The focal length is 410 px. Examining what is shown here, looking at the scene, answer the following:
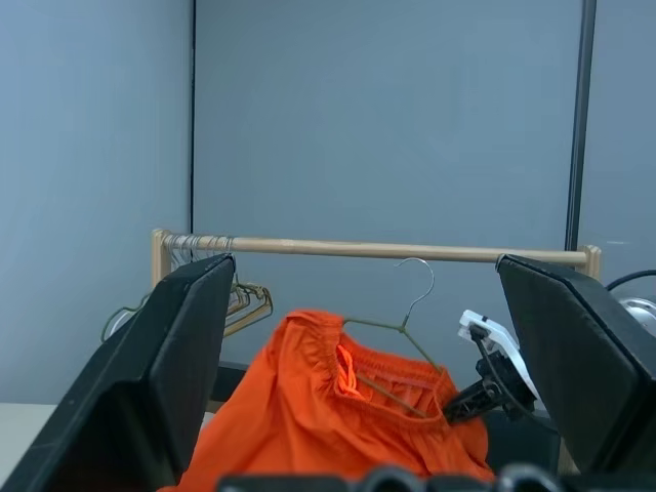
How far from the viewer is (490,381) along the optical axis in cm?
42.2

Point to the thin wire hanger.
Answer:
[404,327]

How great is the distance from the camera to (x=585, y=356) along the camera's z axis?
7.1 centimetres

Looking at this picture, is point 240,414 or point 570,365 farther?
point 240,414

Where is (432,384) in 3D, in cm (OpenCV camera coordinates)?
(11.7, 15.3, 44.8)

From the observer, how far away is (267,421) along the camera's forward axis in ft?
1.370

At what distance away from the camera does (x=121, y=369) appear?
0.062 metres

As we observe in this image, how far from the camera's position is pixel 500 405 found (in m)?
0.434

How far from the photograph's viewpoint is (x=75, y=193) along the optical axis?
0.963m

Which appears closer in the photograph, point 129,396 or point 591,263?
point 129,396

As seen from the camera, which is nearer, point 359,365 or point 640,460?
point 640,460

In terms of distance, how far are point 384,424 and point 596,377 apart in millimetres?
385

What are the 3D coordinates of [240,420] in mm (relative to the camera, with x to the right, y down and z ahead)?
(-88, 178, 412)

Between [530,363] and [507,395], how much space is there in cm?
35.9

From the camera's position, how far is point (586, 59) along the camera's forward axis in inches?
43.14

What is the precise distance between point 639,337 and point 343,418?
1.281 feet

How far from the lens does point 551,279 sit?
0.082 metres

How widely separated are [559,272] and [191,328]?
7.4cm
